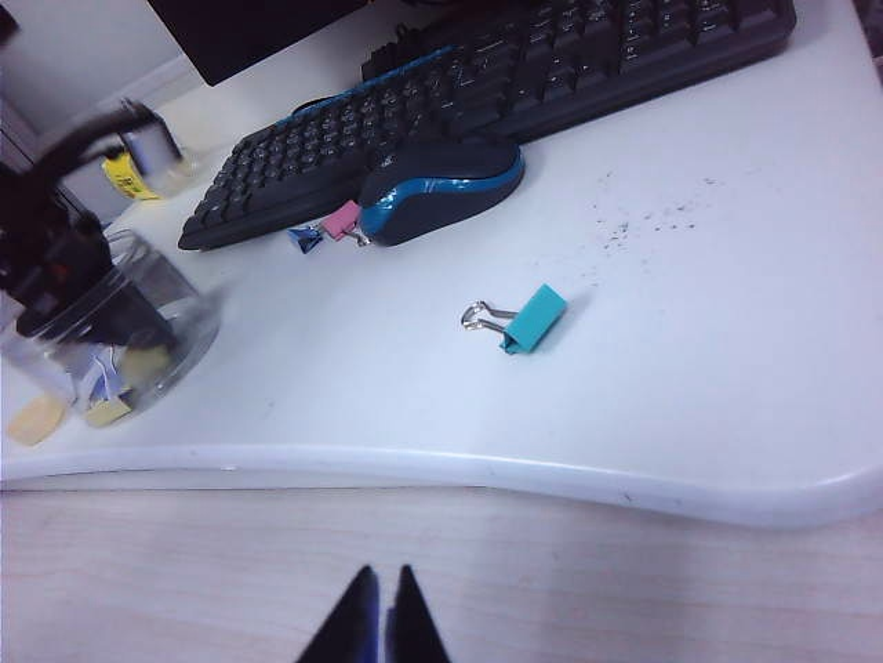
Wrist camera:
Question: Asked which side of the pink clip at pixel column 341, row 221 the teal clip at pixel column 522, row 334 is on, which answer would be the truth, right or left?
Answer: right

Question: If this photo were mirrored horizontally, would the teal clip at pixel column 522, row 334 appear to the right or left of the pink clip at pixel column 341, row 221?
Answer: left

